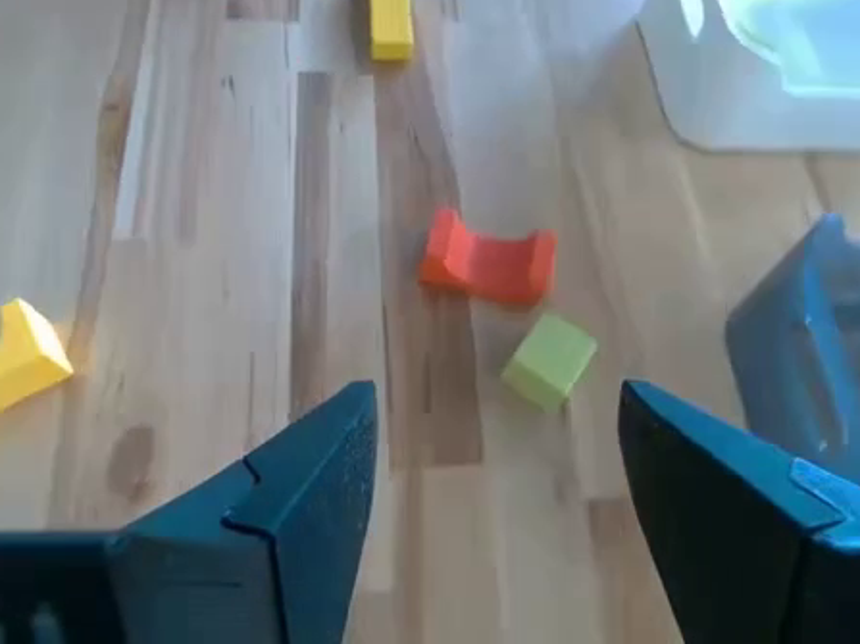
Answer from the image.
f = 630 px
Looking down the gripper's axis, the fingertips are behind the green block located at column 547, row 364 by 15.6 centimeters.
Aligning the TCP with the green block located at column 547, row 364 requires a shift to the right.
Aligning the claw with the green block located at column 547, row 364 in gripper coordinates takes 3.4 centimeters to the right and 7.0 centimeters down.
